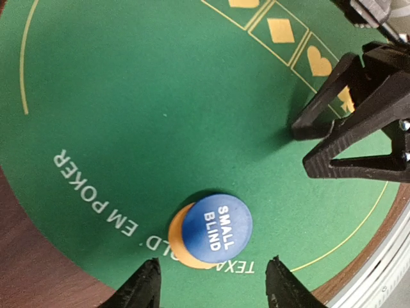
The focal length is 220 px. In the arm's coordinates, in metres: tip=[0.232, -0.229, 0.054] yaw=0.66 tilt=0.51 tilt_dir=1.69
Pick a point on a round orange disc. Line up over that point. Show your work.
Round orange disc: at (179, 247)
Spot straight below the gripper: (197, 241)
Gap right in the image ≈ -0.011 m
Gap up in the image ≈ -0.006 m
Image right, in the arm's axes = (cos(yaw), sin(yaw)) = (cos(0.66), sin(0.66)) = (0.790, 0.613)
Image up, in the arm's axes = (-sin(yaw), cos(yaw)) = (-0.613, 0.790)
Move = gap right × image right + gap up × image up = -0.011 × (0.790, 0.613) + (-0.006) × (-0.613, 0.790) = (-0.005, -0.011) m
New position = tip + move = (0.232, -0.229) + (-0.005, -0.011) = (0.227, -0.240) m
Length of the move = √((-0.005)² + (-0.011)²) = 0.012 m
Already lined up (within 0.02 m)? 0.012 < 0.02, so yes
